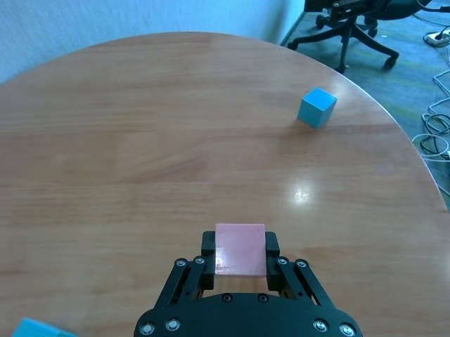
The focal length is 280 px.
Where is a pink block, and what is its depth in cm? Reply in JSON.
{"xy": [240, 241], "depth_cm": 16.5}
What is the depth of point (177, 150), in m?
0.320
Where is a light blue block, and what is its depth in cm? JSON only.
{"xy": [318, 103], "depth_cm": 31.7}
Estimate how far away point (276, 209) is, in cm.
27.4
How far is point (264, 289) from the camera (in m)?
0.232
